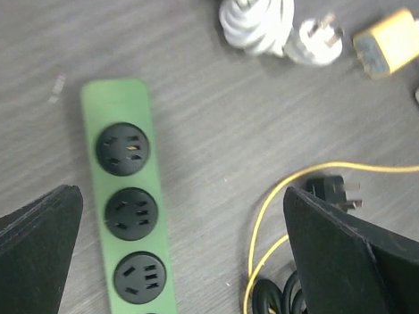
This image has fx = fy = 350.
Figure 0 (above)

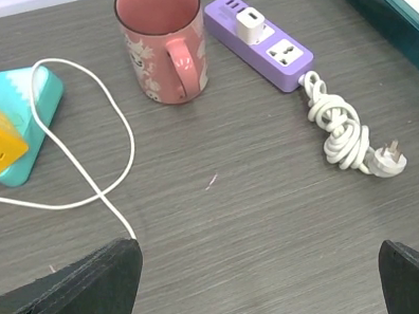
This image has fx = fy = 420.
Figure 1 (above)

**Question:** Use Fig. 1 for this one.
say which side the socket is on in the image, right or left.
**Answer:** Right.

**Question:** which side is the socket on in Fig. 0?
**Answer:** Left.

